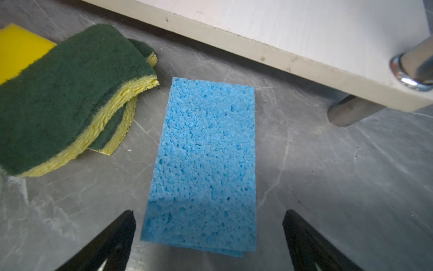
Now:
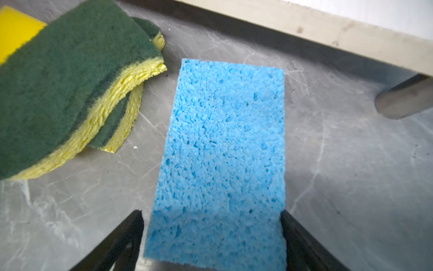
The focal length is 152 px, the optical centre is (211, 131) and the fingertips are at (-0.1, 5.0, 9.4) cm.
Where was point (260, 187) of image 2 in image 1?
[236, 179]
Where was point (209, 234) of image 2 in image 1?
[195, 218]
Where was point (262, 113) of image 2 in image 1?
[237, 121]
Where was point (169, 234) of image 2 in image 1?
[162, 220]
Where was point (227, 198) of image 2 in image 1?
[209, 189]
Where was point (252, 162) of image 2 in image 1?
[229, 160]
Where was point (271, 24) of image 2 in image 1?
[242, 53]
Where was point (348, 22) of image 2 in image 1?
[293, 56]
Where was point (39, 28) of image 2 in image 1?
[50, 48]
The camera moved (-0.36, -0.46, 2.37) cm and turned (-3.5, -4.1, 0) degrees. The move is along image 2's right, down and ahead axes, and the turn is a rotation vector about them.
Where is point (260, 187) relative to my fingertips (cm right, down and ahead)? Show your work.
Same point in image 1: (236, 179)
Lens distortion: small
With the camera's turn undone = (236, 179) rotated by (3.5, 4.1, 0) degrees = (247, 170)
Disparity in y = 170 - 187 = -17 px
Pixels from centre = 170 - 131 = 39 px
Depth = (focal length * move down - pixels from centre * move ahead) / disparity = (152 * (-0.46) - 39 * 2.37) / (-17) = (-69.92 - 92.43) / (-17) = -162.35 / (-17) = 9.5 cm
Right of the camera ≈ 3.1 cm
Down from the camera ≈ 3.3 cm
Offset = (right, down, depth) - fingertips = (3.1, 3.3, 9.5) - (-0.1, 5.0, 9.4) = (3.2, -1.7, 0.1) cm
Would the fingertips close on that exact spot? maybe
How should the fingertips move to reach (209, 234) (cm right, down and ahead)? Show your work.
Same point in image 1: (195, 218)
Lens distortion: small
With the camera's turn undone = (195, 218) rotated by (3.5, 4.1, 0) degrees = (206, 206)
Disparity in y = 206 - 234 = -28 px
Pixels from centre = 206 - 131 = 75 px
Depth = (focal length * move down - pixels from centre * move ahead) / disparity = (152 * (-0.46) - 75 * 2.37) / (-28) = (-69.92 - 177.75) / (-28) = -247.67 / (-28) = 8.8 cm
Right of the camera ≈ -0.1 cm
Down from the camera ≈ 5.6 cm
Offset = (right, down, depth) - fingertips = (-0.1, 5.6, 8.8) - (-0.1, 5.0, 9.4) = (0.0, 0.6, -0.6) cm
Would the fingertips close on that exact spot? yes
